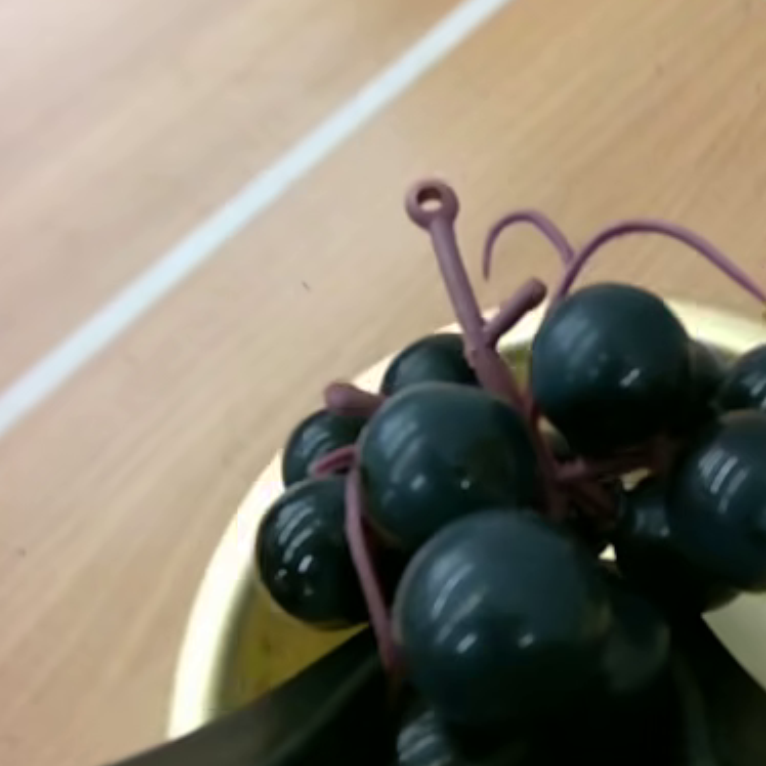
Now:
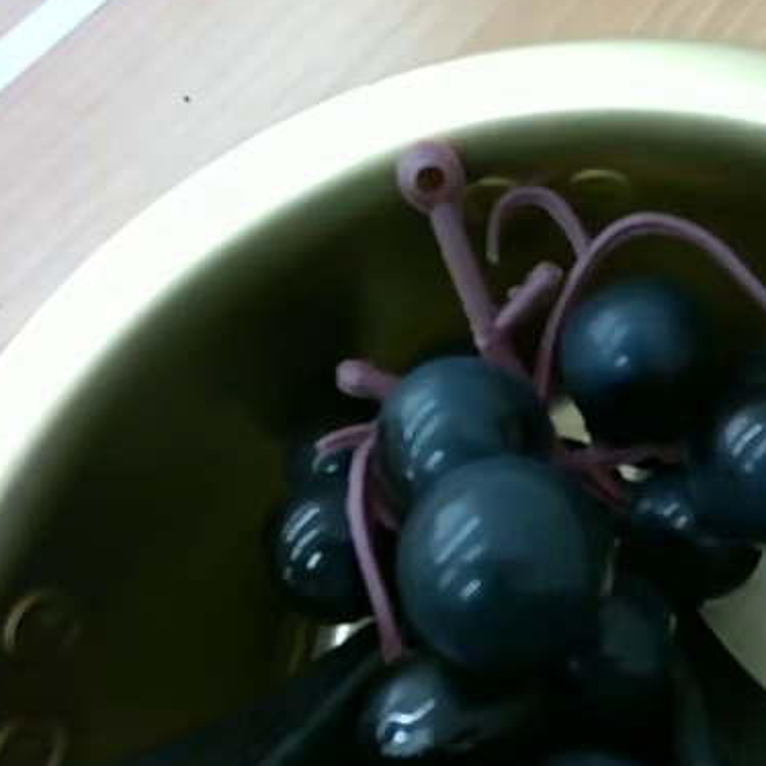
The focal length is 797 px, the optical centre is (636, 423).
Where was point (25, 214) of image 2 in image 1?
[193, 389]
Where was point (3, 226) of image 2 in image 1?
[177, 398]
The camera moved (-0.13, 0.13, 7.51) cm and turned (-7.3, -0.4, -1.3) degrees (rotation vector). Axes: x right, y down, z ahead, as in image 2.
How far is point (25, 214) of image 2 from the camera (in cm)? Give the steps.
Match in image 1: (193, 389)
Lens distortion: too large to triangulate
Depth by eye: about 18.5 cm
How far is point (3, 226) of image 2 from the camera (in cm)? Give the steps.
Match in image 1: (177, 398)
Lens distortion: too large to triangulate
Depth by eye: about 18.5 cm
